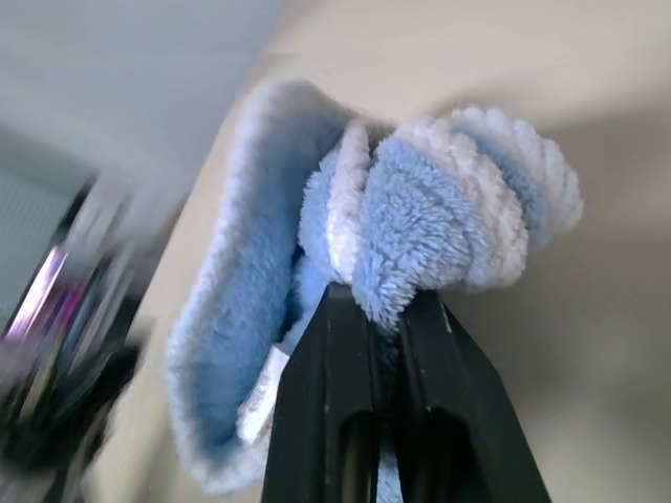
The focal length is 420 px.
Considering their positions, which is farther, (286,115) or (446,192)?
(286,115)

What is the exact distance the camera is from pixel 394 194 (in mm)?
73

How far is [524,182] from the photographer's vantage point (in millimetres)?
77

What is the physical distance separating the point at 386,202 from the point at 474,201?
0.015 metres

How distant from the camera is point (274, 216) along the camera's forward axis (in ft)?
0.334

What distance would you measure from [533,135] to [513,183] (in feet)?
0.040

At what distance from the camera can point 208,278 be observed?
0.095 meters

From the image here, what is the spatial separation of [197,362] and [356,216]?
5.0cm

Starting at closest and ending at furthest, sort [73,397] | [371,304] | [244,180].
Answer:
[371,304] → [244,180] → [73,397]

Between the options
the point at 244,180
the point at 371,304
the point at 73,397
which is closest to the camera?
the point at 371,304

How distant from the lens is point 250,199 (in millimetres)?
98

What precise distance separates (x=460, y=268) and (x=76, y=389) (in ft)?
0.788

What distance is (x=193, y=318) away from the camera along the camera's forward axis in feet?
0.308

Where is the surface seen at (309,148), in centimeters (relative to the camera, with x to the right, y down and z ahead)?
(-0.5, -2.6, 10.6)

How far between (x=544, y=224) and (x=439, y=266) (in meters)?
0.026

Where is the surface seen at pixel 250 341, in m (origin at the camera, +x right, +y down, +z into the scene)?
(-0.019, 0.022, 0.101)

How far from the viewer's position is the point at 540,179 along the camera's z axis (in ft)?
0.256

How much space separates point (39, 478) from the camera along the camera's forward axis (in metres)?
0.223

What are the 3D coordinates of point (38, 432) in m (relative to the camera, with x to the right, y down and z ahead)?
(-0.159, 0.099, 0.222)

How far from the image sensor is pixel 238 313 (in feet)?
0.323

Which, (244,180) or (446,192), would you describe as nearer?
(446,192)
